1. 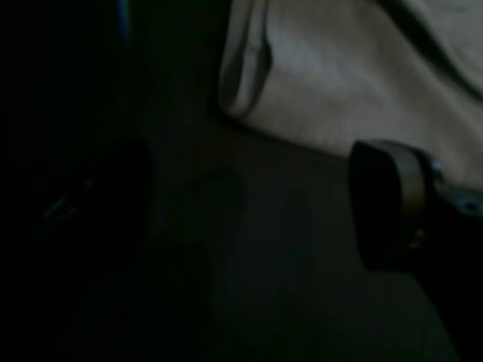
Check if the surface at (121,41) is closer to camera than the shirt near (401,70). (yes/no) Yes
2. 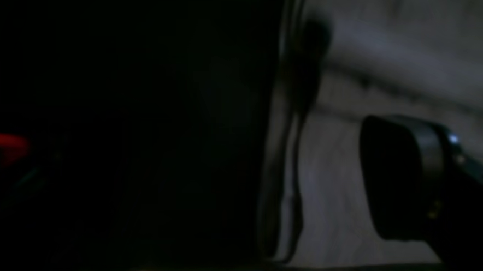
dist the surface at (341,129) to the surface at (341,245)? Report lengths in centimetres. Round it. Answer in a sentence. They're about 7 centimetres apart.
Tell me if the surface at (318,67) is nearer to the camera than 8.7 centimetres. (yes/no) No
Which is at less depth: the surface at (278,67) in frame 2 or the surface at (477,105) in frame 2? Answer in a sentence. The nearer one is the surface at (278,67) in frame 2.
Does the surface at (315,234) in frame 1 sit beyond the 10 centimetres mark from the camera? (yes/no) Yes
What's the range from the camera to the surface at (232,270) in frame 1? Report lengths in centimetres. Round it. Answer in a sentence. The camera is 16 centimetres from the surface at (232,270) in frame 1.
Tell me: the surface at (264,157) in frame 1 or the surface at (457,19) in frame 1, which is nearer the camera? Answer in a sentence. The surface at (264,157) in frame 1 is the nearer one.
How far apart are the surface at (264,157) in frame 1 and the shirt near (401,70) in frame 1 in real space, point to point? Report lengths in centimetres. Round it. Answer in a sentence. It comes to 12 centimetres.
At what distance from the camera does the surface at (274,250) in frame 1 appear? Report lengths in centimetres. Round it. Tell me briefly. Roughly 17 centimetres.
